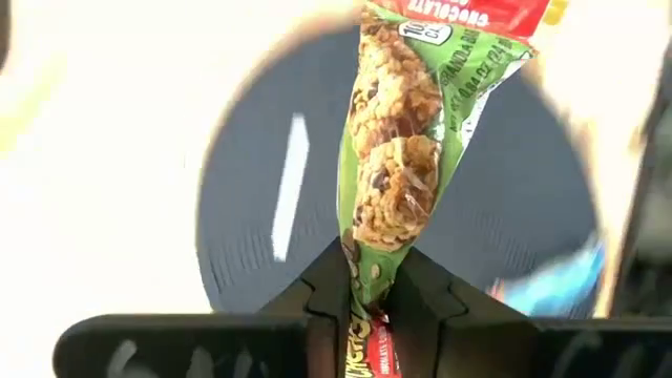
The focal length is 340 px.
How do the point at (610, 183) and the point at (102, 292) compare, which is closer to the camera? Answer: point at (102, 292)
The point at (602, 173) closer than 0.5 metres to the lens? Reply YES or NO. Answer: YES
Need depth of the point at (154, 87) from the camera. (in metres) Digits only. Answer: 0.25
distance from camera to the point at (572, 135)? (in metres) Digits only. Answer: 0.32
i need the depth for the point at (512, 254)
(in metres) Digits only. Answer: 0.29
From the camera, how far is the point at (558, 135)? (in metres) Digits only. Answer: 0.32
